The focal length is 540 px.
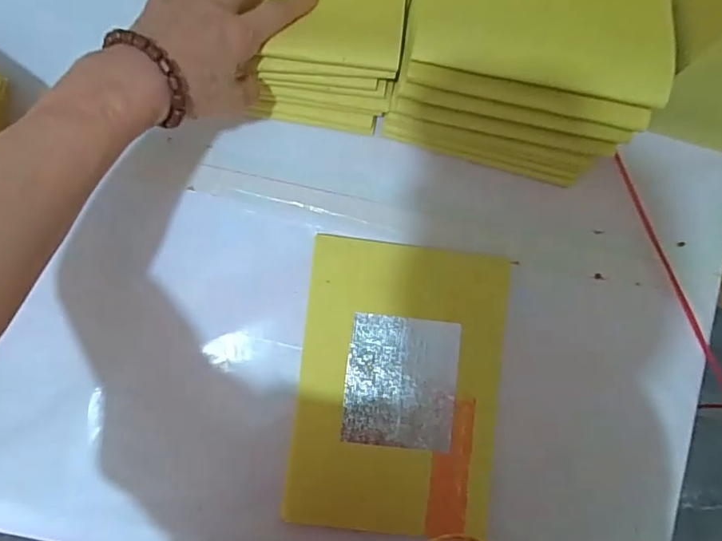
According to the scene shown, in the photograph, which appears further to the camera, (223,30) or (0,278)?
(223,30)

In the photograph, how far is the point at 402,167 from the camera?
46.1 cm

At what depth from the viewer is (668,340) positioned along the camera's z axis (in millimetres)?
457

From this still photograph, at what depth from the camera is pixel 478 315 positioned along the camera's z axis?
0.441 metres

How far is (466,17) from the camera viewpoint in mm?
388

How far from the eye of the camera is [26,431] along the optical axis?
0.405m

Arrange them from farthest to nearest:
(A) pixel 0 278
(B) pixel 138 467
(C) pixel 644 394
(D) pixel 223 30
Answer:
(C) pixel 644 394, (B) pixel 138 467, (D) pixel 223 30, (A) pixel 0 278

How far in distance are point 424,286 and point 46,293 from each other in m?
0.308

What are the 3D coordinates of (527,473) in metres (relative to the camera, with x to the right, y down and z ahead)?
(0.134, 0.165, 0.435)

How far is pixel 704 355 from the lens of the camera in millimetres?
453

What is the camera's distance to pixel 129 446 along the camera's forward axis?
413 mm

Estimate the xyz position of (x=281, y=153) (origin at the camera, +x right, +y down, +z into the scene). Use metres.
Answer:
(-0.068, -0.097, 0.451)

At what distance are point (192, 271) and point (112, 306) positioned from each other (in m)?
0.069

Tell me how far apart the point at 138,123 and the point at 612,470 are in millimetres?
444

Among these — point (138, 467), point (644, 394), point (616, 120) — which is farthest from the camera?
point (644, 394)

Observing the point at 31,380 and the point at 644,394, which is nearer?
the point at 31,380

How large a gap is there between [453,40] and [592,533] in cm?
39.7

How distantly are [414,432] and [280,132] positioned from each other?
270 mm

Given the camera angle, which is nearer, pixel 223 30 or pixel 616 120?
pixel 223 30

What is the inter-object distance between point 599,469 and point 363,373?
0.213 meters

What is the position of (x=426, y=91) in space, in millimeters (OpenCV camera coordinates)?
(43, -122, 379)

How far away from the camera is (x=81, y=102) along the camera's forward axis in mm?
274

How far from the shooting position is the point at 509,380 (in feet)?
1.447
